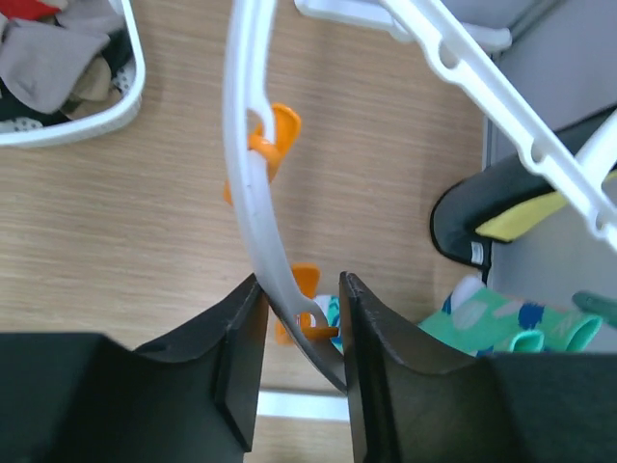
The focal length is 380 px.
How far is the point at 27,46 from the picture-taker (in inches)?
17.09

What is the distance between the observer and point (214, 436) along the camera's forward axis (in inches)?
2.55

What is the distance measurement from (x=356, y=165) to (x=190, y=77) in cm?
28.0

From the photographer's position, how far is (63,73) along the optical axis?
44.8 cm

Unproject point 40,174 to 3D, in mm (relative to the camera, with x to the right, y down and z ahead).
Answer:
(-363, -77, 502)

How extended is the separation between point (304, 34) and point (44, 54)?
0.357 meters

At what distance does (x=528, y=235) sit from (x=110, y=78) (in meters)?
0.632

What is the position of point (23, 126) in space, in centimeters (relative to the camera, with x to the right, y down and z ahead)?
(-38.5, -14.0, 50.1)

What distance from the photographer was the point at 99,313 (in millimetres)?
492

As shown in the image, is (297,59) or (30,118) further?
(297,59)

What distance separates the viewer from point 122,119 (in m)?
0.494

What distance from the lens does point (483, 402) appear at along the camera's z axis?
0.032m

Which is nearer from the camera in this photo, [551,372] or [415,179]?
[551,372]

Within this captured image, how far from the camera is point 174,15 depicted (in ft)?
1.851

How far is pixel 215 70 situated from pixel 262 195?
525 mm

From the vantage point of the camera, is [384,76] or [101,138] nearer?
[101,138]

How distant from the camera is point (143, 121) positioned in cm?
53.5
